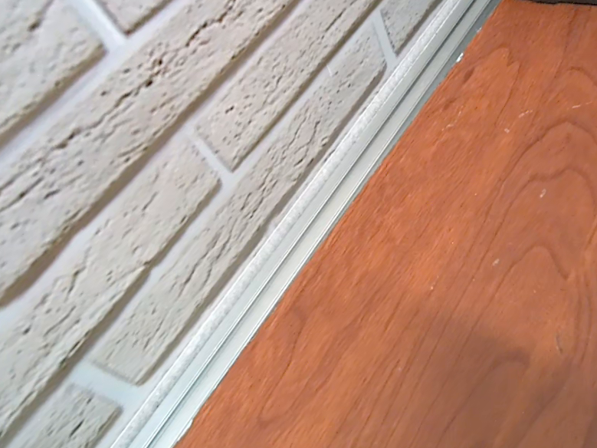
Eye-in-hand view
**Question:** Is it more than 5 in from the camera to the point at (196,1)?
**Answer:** yes

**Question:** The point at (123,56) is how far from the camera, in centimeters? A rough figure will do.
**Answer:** 26

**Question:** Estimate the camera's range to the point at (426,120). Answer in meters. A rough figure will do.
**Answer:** 0.30

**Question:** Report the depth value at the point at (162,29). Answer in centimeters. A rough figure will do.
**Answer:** 26

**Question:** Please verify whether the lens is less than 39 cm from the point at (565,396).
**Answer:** yes

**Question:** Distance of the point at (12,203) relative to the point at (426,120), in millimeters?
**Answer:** 203

